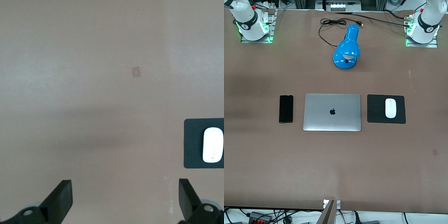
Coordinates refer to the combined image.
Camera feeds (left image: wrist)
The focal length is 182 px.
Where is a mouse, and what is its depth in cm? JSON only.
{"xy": [213, 144], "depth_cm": 54.8}
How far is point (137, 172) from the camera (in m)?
0.595
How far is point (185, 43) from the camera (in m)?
0.512
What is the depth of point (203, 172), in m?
0.582
